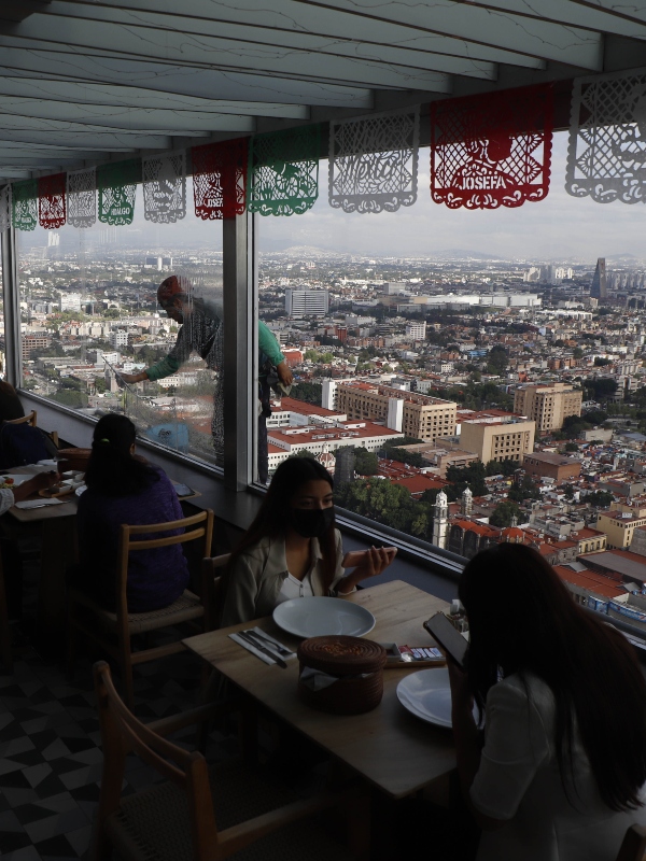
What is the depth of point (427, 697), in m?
1.883
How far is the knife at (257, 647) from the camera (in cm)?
214.3
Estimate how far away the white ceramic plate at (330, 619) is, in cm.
229.5
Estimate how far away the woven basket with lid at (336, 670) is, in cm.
183.7
